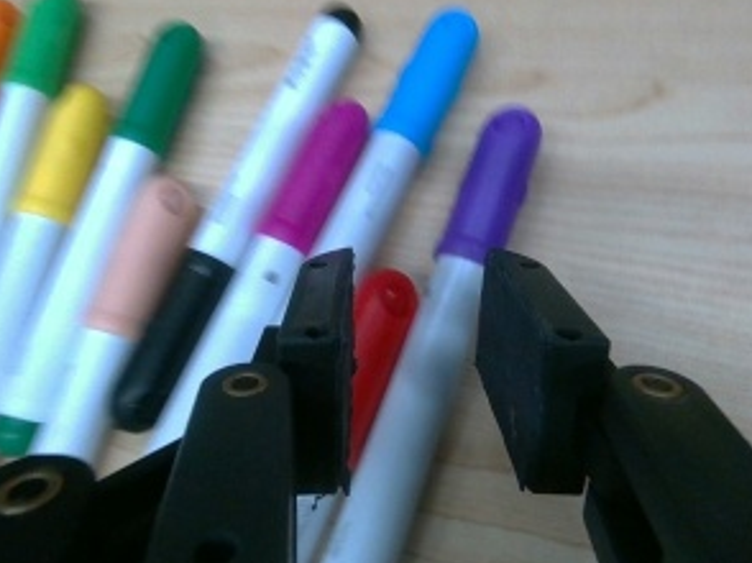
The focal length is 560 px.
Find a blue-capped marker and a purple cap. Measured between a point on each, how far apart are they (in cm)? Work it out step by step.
Blue-capped marker: at (436, 67), depth ≈ 15.4 cm
Purple cap: at (505, 157), depth ≈ 14.2 cm
Gap across the image ≈ 3.2 cm
Depth gap = 15.4 - 14.2 = 1.2 cm
Straight-line distance = √(gap across the image² + depth gap²) = √(3.2² + 1.2²) = 3.4 cm
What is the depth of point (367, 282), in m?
0.138
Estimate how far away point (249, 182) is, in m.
0.151
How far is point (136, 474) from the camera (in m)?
0.066
